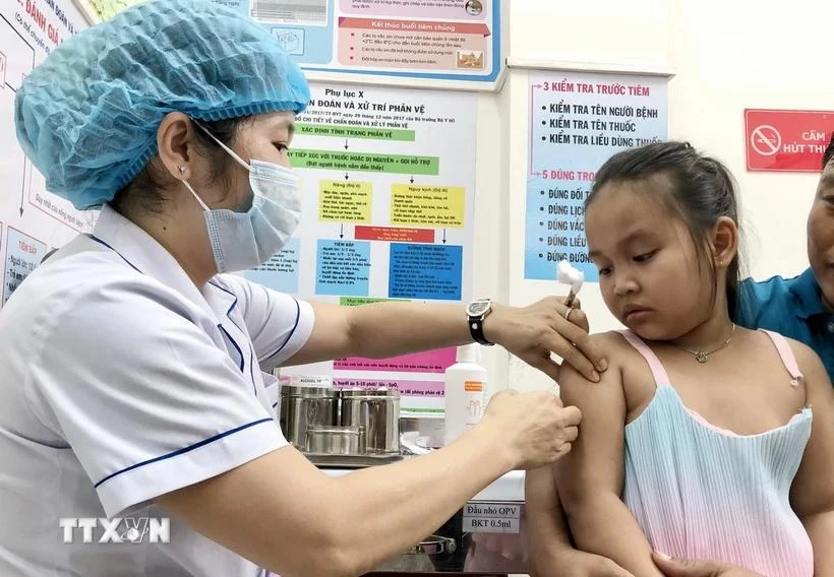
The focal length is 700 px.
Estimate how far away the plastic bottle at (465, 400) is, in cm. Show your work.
Edge pixels: (463, 345), (462, 433)
Actual size ~ 18.0 cm
Size in pixels = sqrt((463 - 462)**2 + (433 - 345)**2) = 88 px
Depth = focal length * actual size / size in pixels = 700 * 18.0 / 88 = 143.2 cm
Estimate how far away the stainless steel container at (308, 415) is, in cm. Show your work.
Edge pixels: (303, 385), (303, 450)
Actual size ~ 13.4 cm
Size in pixels = 450 - 385 = 65 px
Depth = focal length * actual size / size in pixels = 700 * 13.4 / 65 = 144.3 cm
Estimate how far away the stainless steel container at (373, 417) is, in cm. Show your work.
Edge pixels: (369, 389), (369, 454)
Actual size ~ 13.3 cm
Size in pixels = 454 - 389 = 65 px
Depth = focal length * actual size / size in pixels = 700 * 13.3 / 65 = 143.2 cm
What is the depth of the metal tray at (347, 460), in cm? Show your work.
Edge pixels: (306, 458), (403, 458)
Actual size ~ 18.6 cm
Size in pixels = 403 - 306 = 97 px
Depth = focal length * actual size / size in pixels = 700 * 18.6 / 97 = 134.2 cm
